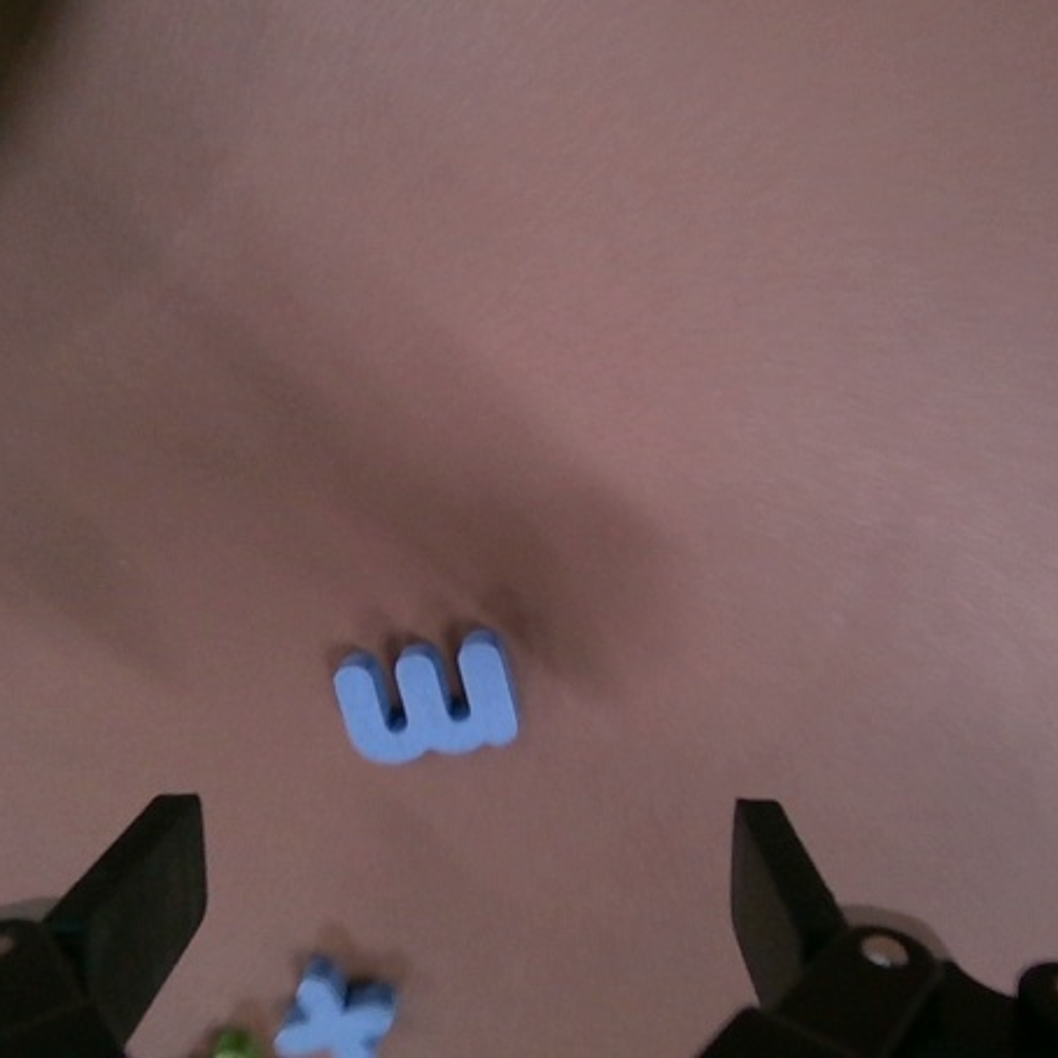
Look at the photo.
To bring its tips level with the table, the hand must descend 0.038 m.
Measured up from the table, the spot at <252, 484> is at 0.000 m.
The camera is 0.180 m above the table.
